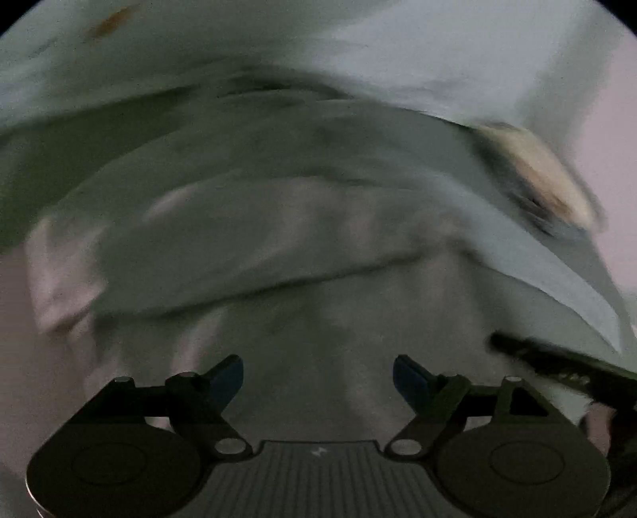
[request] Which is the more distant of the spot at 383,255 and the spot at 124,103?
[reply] The spot at 124,103
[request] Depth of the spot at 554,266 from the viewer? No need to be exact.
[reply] 38 cm
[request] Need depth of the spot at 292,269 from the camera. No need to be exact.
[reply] 25 cm
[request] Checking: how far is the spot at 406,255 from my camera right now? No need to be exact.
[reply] 30 cm
